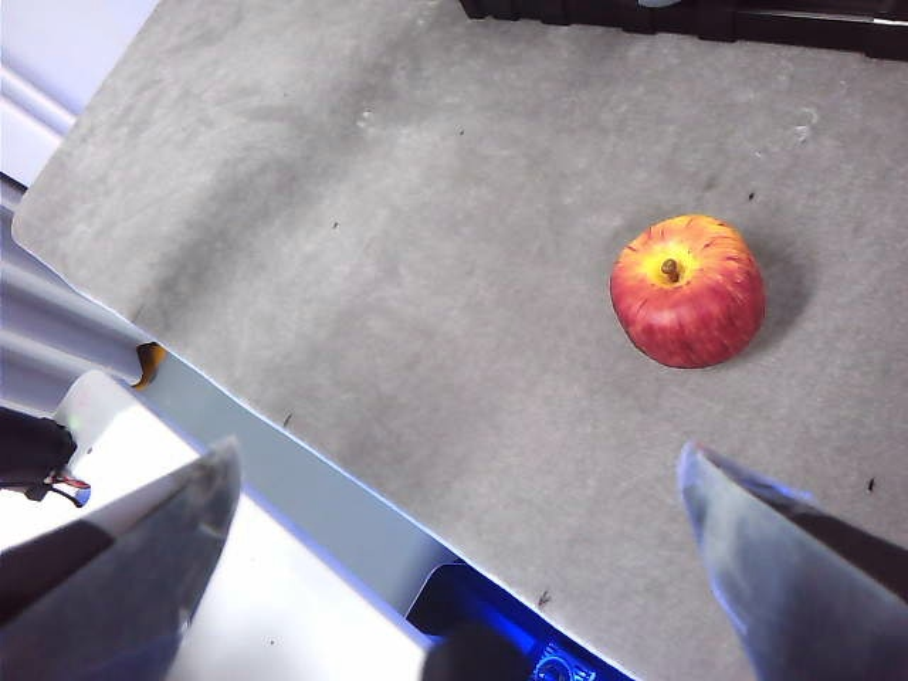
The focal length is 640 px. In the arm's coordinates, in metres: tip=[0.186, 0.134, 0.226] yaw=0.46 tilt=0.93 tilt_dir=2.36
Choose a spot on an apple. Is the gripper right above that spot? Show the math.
Apple: at (685, 284)
Going straight down, the gripper lands at: (640, 591)
Offset right in the picture ≈ 0.047 m
Offset up in the picture ≈ 0.122 m
Picture right, in the arm's axes = (cos(yaw), sin(yaw)) = (cos(0.46), sin(0.46)) = (0.896, 0.444)
Picture up, in the arm's axes = (-sin(yaw), cos(yaw)) = (-0.444, 0.896)
Move = offset right * picture right + offset up * picture up = 0.047 * (0.896, 0.444) + 0.122 * (-0.444, 0.896) = (-0.012, 0.130) m
New position = tip + move = (0.186, 0.134) + (-0.012, 0.130) = (0.174, 0.264) m
Distance to move = sqrt((-0.012)^2 + 0.130^2) = 0.131 m
Lined up (within 0.02 m)? 0.131 >= 0.02, so no
